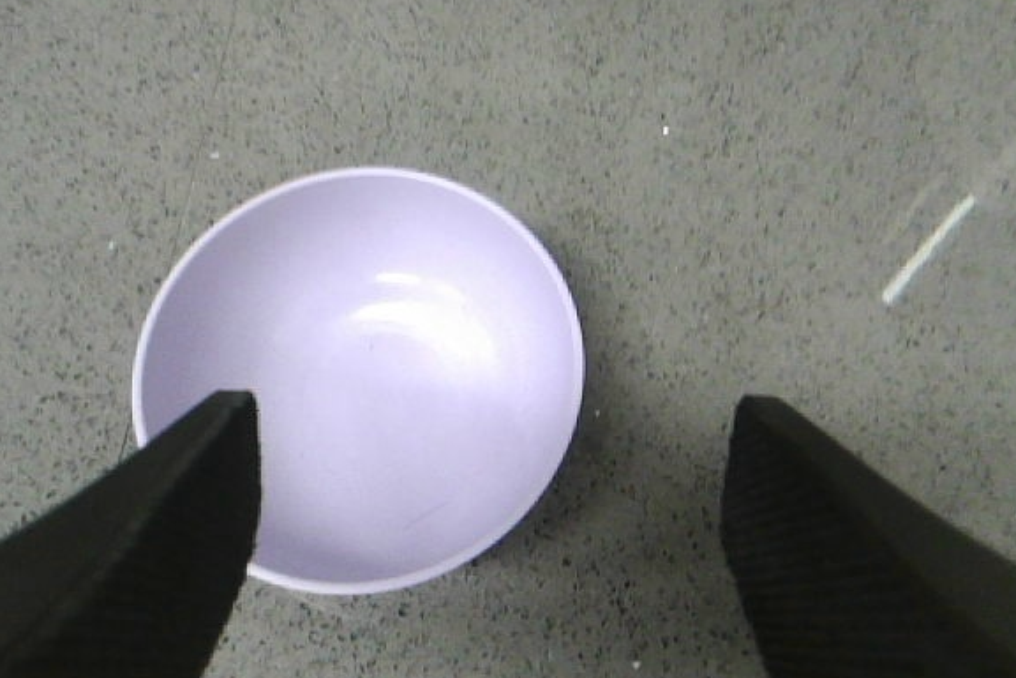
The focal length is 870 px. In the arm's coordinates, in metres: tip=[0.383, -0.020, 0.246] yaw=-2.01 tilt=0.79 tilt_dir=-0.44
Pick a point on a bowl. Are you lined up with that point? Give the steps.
Bowl: pixel (397, 320)
Spot straight below the gripper: (487, 546)
Gap right in the picture ≈ -0.034 m
Gap up in the picture ≈ 0.081 m
Picture right, in the arm's axes = (cos(yaw), sin(yaw)) = (cos(-2.01), sin(-2.01)) = (-0.425, -0.905)
Picture up, in the arm's axes = (-sin(yaw), cos(yaw)) = (0.905, -0.425)
Move = gap right × picture right + gap up × picture up = -0.034 × (-0.425, -0.905) + 0.081 × (0.905, -0.425) = (0.088, -0.004) m
Target = tip + move = (0.383, -0.020) + (0.088, -0.004) = (0.471, -0.024) m
Distance to move = √(0.088² + (-0.004)²) = 0.088 m
Lined up (within 0.02 m)? 0.088 ≥ 0.02, so no
